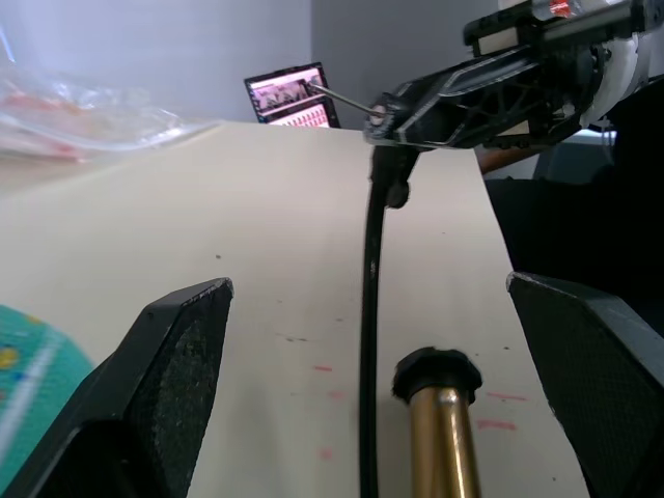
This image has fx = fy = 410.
Along the camera's optical axis, how much farther is pixel (584,92) than pixel (176,481) (centimeters)?
=> 9.1 centimeters.
Along the camera's optical axis, how much farther is pixel (447,435) than pixel (554,354) (centimeters)?
=> 8.5 centimeters.
Along the camera's optical axis, how much farther is pixel (556,347) than pixel (139,427) (centimeters)?
=> 2.5 centimeters.
If I drew a straight line from pixel (447,435) to pixel (139,427), how long would it be (centimeters)?
=> 14.3 centimeters.
